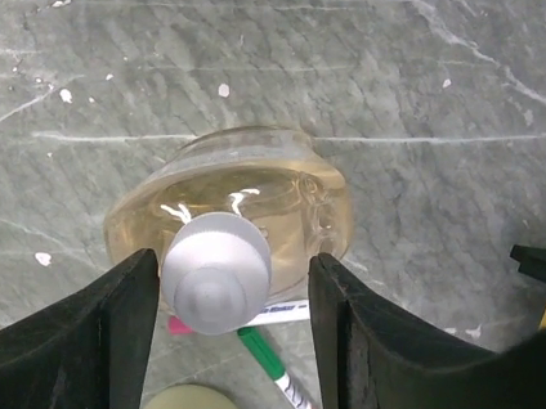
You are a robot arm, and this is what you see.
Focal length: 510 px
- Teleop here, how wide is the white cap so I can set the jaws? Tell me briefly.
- Approximately 2.9 centimeters.
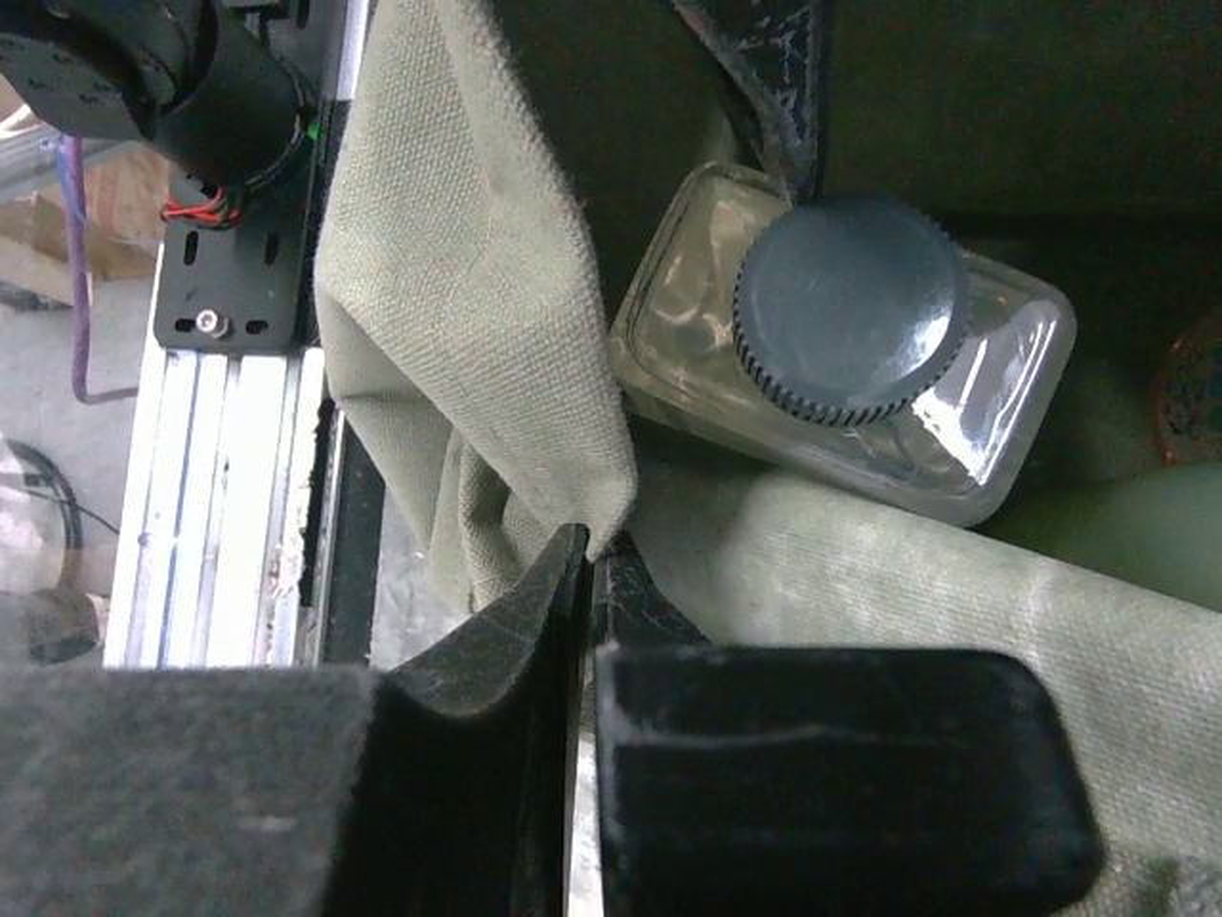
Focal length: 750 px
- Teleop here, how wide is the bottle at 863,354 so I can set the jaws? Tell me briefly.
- Approximately 4.7 centimeters.
